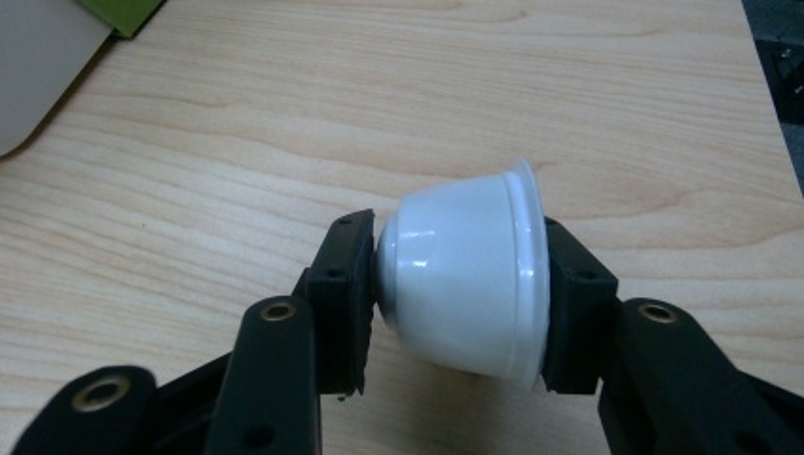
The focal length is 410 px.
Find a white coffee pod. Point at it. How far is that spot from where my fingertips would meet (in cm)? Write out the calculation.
Where the fingertips would meet: pixel (433, 251), depth ≈ 11.2 cm
White coffee pod: pixel (461, 251), depth ≈ 7.9 cm
Forward = object depth − fingertip depth = 7.9 − 11.2 = -3.3 cm
Right of the fingertips ≈ 0.3 cm
Down from the fingertips ≈ -0.2 cm
Straight-line distance = √(forward² + right² + down²) = √((-3.3)² + 0.3² + (-0.2)²) = 3.3 cm
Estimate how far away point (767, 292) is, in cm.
13.2
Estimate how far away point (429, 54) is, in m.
0.191
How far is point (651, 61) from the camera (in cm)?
18.8
